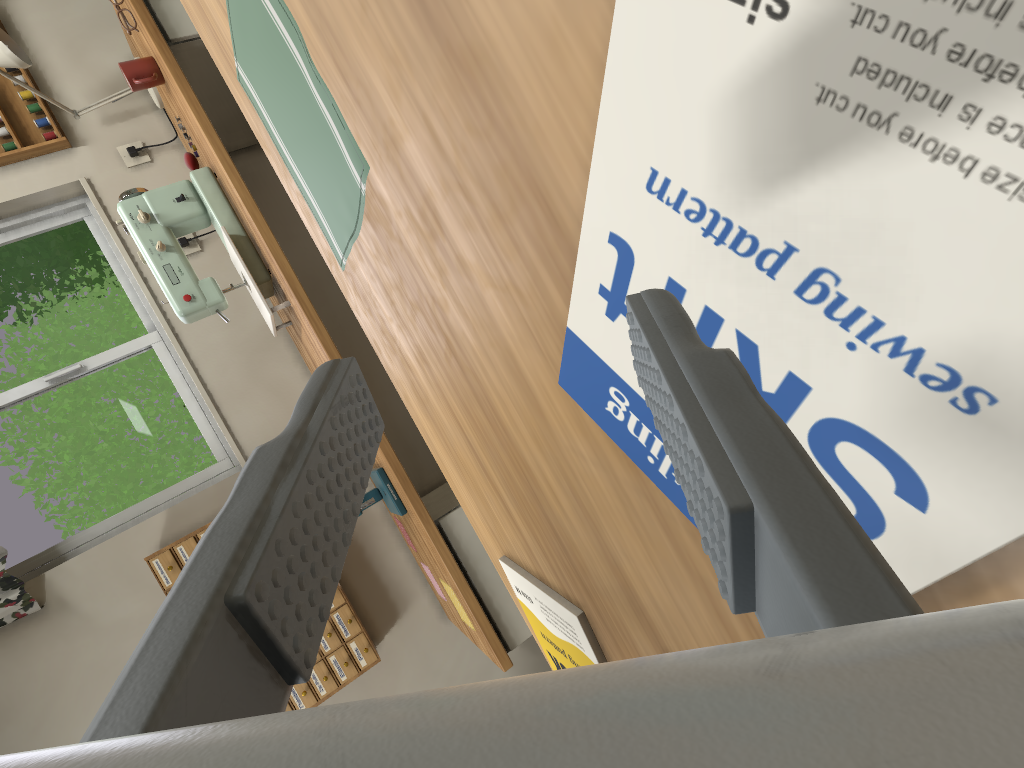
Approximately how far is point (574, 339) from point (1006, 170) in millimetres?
160

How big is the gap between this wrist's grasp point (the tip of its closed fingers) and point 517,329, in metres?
0.16

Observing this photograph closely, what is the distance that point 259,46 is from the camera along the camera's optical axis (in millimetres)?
457

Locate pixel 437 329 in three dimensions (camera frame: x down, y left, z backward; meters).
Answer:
(-0.040, 0.055, -0.421)

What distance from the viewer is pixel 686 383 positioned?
9.6 centimetres

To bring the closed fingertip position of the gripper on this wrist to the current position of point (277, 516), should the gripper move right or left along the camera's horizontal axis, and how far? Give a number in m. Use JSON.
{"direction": "left", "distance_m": 0.034}

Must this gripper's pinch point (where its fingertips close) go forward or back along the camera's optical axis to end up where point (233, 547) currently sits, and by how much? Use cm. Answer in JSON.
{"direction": "back", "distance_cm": 6.0}

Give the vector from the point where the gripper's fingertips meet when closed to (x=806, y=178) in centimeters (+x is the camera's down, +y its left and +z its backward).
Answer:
(-3.8, -7.0, 1.8)

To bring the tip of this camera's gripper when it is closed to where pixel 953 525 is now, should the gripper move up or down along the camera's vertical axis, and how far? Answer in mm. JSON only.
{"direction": "down", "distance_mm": 43}

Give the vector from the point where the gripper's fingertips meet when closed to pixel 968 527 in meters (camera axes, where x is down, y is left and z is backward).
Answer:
(0.043, -0.112, 0.011)

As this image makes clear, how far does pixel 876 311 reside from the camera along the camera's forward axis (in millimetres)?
129

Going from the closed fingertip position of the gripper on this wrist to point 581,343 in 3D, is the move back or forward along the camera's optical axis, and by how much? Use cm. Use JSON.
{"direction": "forward", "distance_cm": 9.7}

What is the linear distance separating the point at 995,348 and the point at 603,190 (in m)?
0.11

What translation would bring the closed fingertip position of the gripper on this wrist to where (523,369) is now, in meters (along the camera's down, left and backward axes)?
(0.000, -0.010, -0.180)

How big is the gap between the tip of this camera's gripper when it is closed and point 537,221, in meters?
0.12

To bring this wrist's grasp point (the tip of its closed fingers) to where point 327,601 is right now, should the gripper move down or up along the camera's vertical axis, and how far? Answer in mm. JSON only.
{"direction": "down", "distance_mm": 47}

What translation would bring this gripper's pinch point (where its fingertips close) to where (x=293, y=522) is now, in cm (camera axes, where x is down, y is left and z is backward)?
(3.2, 3.3, 5.1)

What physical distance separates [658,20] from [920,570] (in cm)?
15.9

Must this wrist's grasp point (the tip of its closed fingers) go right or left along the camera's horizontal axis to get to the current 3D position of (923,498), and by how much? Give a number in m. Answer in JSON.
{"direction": "right", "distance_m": 0.106}

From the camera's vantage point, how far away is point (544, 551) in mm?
459
